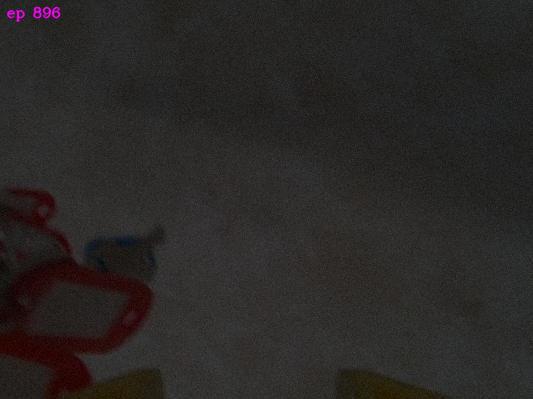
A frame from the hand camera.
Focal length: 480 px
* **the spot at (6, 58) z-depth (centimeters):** 36.9
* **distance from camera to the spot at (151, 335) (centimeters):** 27.3
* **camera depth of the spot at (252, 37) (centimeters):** 30.9
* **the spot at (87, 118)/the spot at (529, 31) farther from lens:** spot at (87, 118)
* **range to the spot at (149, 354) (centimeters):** 27.0
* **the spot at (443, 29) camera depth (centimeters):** 27.5
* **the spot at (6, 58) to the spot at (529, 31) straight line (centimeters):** 36.2
